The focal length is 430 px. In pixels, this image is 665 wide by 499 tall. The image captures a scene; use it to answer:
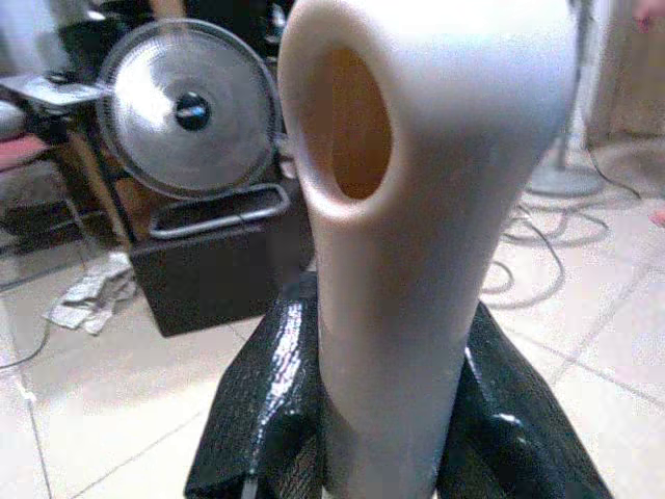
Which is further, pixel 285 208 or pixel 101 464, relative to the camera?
pixel 285 208

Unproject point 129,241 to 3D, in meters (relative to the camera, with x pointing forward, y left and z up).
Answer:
(1.136, 0.557, 0.020)

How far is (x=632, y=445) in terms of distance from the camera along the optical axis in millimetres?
784

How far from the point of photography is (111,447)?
0.89 m

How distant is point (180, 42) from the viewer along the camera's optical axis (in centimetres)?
96.1

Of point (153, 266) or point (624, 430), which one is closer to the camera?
point (624, 430)

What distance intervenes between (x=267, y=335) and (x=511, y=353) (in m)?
0.04

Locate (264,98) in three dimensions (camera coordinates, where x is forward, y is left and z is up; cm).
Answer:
(102.1, 17.3, 36.5)

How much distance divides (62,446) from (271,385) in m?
1.09

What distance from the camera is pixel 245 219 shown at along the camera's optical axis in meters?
1.06

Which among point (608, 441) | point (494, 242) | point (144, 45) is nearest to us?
point (494, 242)

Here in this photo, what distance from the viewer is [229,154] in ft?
3.36

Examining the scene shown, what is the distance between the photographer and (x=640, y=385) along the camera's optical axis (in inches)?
34.46

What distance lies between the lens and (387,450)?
6.1 centimetres

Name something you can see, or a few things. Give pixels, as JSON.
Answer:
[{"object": "broom handle", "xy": [416, 208]}]

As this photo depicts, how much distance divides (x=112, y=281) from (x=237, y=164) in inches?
22.33

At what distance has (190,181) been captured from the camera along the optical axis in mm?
1012

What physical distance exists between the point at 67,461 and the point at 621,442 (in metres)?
1.10
